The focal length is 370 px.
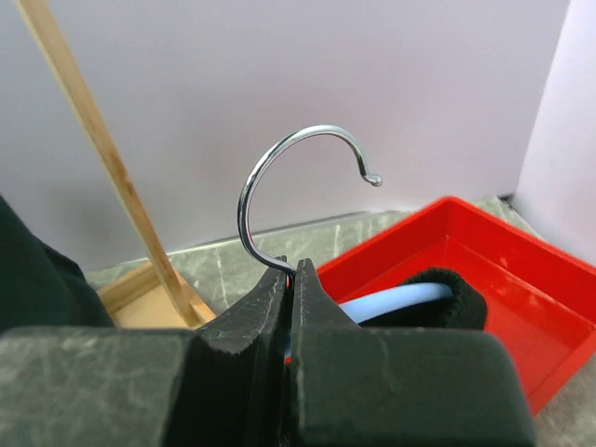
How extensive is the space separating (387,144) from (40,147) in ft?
1.90

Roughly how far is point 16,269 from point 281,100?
17.09 inches

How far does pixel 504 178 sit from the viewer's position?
0.72 metres

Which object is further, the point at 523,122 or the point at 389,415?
the point at 523,122

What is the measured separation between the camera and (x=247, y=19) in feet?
1.68

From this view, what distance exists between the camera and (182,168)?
0.65m

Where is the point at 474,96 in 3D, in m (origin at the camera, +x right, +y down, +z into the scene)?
(0.287, -0.212, 0.615)

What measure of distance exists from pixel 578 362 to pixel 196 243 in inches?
25.02

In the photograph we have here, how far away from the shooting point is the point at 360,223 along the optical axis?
718 millimetres

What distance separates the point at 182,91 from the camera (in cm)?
56.5

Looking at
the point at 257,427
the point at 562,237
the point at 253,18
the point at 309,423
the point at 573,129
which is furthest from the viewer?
the point at 562,237

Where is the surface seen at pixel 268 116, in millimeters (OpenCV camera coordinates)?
(-61, -174, 607)

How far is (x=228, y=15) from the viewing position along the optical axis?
19.98 inches

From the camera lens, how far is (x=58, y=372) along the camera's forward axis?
32 millimetres

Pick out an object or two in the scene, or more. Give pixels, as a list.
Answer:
- blue bar [391,300]

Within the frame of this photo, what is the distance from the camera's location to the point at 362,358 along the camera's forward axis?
3.2 cm

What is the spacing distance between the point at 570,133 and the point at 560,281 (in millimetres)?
244

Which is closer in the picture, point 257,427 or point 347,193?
point 257,427
